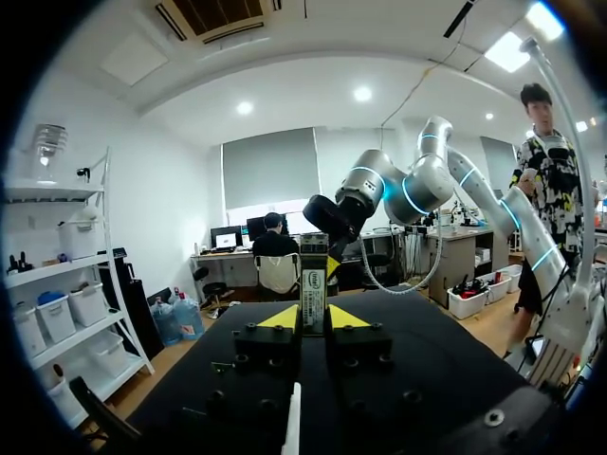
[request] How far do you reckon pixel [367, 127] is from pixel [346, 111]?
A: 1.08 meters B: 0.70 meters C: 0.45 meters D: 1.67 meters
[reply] B: 0.70 meters
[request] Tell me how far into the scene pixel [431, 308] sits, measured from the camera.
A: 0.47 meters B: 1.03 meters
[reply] A: 0.47 meters
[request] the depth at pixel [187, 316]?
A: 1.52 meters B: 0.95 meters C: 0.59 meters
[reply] A: 1.52 meters
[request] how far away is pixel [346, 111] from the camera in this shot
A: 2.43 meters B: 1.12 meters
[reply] A: 2.43 meters
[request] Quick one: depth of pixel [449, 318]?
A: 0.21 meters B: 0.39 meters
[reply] B: 0.39 meters
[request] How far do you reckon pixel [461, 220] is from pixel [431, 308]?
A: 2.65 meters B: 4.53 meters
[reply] A: 2.65 meters
